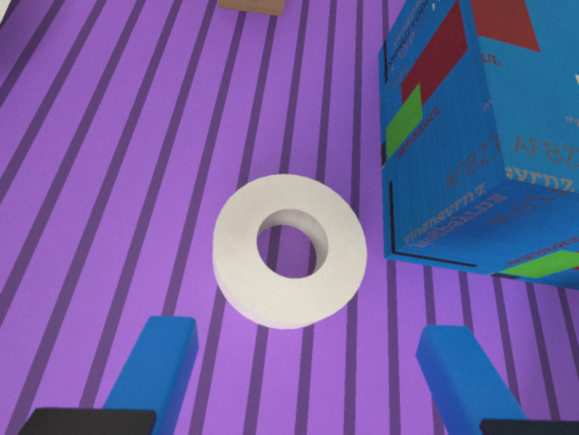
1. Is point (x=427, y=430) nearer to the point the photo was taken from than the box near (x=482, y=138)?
No.
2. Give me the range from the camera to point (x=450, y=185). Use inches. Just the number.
5
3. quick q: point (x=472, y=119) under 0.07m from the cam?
No.
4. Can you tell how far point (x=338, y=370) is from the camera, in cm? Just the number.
15
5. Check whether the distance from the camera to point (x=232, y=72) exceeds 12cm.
Yes.
